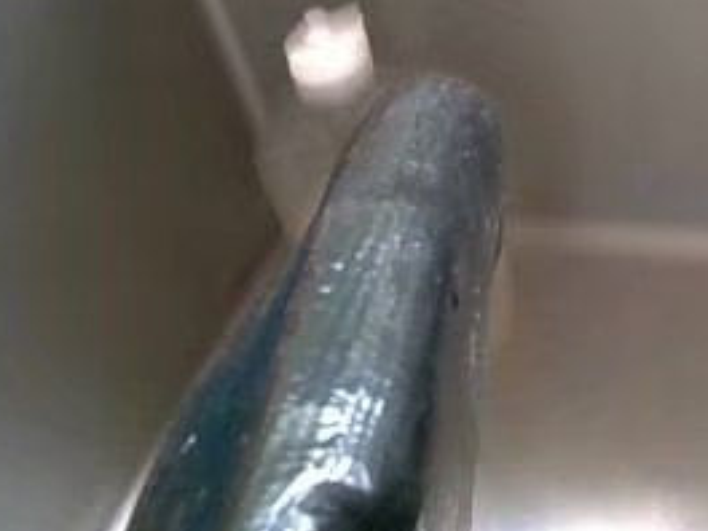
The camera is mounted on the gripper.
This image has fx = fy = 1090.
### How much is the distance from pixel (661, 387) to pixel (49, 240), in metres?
0.240

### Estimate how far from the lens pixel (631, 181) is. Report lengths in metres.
0.447

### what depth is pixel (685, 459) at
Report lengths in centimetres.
40.7

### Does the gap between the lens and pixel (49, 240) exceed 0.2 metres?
yes

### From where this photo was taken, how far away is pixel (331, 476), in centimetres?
5.7

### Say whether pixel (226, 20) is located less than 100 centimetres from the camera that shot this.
yes

